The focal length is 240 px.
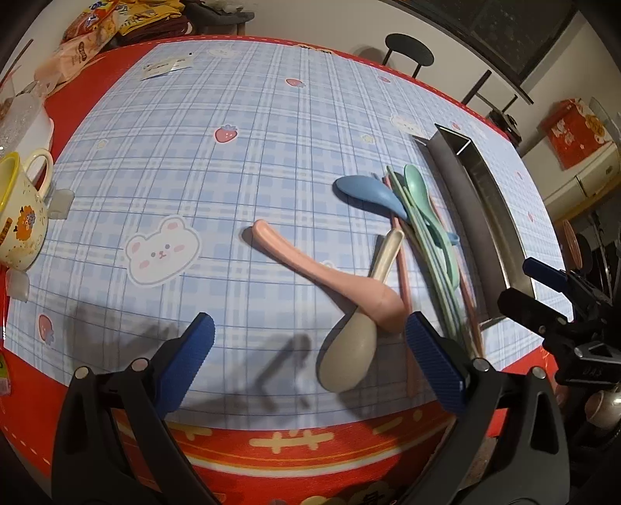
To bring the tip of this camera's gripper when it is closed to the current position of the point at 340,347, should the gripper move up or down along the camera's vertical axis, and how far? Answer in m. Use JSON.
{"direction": "down", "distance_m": 0.035}

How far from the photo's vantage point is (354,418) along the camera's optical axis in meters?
0.151

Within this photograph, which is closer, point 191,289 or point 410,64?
point 191,289

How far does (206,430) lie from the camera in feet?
0.398

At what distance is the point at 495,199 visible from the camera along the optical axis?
277mm

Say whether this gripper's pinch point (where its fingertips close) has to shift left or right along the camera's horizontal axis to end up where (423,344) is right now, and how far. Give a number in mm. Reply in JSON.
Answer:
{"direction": "right", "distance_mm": 50}

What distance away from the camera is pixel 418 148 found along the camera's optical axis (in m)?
0.305

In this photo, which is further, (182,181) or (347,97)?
(347,97)

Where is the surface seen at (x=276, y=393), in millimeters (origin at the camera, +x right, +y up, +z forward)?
(-24, -102, 147)

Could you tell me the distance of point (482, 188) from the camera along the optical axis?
300 millimetres

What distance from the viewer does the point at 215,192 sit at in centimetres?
19.4

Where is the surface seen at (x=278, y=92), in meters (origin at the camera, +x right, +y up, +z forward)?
(-0.044, 0.213, 0.274)

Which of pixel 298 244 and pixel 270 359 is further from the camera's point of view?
pixel 298 244

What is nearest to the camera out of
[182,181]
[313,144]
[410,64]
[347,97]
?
[182,181]

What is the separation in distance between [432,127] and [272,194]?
13.25 inches

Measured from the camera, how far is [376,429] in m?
0.150

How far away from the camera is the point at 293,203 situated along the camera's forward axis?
0.688 ft

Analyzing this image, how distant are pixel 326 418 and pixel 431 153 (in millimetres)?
360

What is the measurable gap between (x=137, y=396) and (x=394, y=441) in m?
0.201

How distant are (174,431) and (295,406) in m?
0.094

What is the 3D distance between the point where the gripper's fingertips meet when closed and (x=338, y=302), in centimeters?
6.0

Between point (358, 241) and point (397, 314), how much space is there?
0.073 m

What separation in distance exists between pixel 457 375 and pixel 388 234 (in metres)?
0.158

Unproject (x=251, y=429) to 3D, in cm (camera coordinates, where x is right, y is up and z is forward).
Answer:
(-4.2, -12.8, 13.1)

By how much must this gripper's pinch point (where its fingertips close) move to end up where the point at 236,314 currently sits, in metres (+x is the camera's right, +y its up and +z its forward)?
(-0.053, -0.012, 0.031)

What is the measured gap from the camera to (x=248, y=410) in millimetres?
137

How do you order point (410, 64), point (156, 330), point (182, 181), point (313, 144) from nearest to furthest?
point (156, 330)
point (182, 181)
point (313, 144)
point (410, 64)
